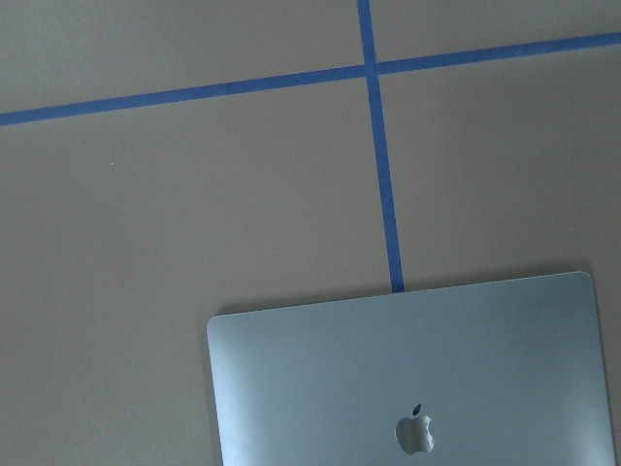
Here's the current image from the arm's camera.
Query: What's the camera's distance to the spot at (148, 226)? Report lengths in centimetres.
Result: roughly 38.0 cm
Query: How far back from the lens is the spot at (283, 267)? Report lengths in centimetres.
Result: roughly 37.5 cm
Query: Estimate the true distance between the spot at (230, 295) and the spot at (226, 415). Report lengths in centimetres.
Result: roughly 9.7 cm
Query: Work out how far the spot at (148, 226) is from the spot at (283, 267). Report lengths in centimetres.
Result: roughly 11.9 cm
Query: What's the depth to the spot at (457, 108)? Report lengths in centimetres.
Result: roughly 36.9 cm
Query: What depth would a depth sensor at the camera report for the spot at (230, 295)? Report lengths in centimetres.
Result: roughly 37.7 cm
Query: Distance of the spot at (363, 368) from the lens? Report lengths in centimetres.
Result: roughly 36.4 cm
